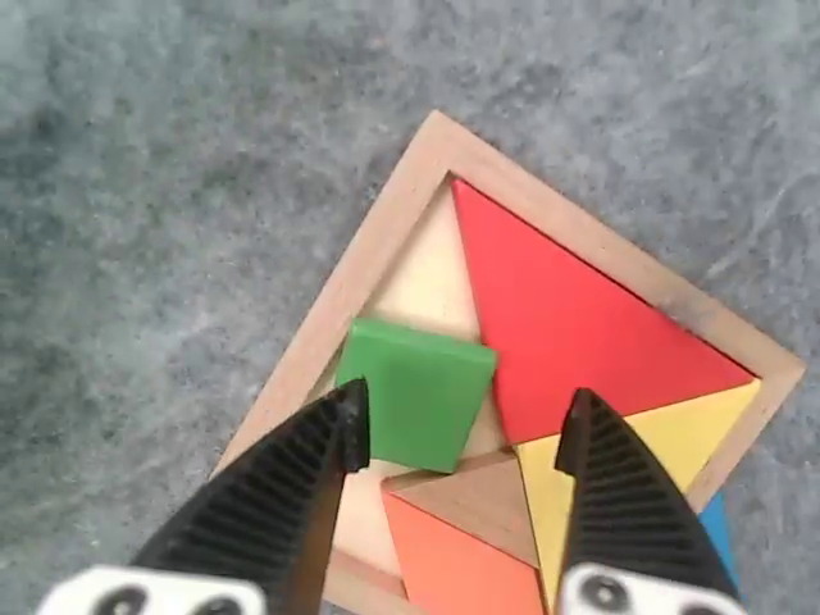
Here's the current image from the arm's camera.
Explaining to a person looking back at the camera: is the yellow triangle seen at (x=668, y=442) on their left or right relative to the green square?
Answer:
Left.
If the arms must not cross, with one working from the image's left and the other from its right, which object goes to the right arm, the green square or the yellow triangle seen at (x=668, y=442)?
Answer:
The yellow triangle.
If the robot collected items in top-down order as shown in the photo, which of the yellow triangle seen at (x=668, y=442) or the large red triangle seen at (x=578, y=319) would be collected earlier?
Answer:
The large red triangle.
